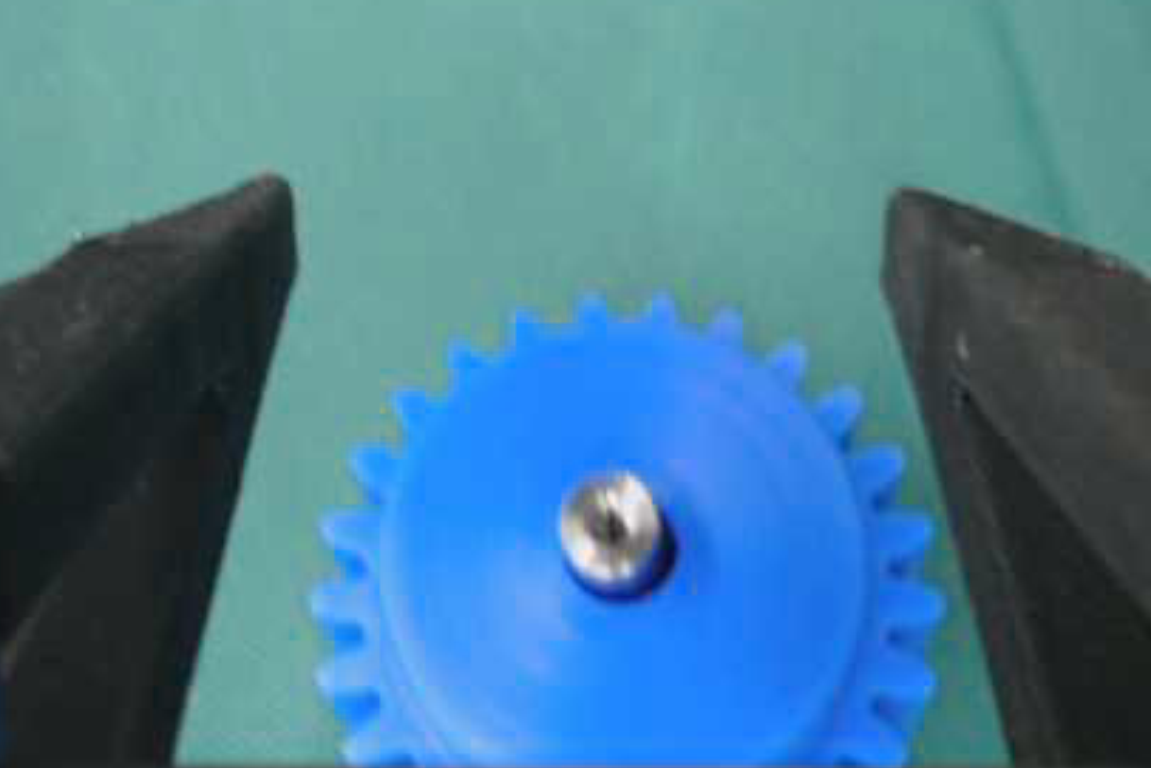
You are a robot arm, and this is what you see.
Find the true width of the silvery shaft at <613, 528>.
-> 1.3cm
Depth estimate for the silvery shaft at <613, 528>, please.
A: 21.7cm B: 118.0cm C: 38.1cm D: 67.1cm
-> A
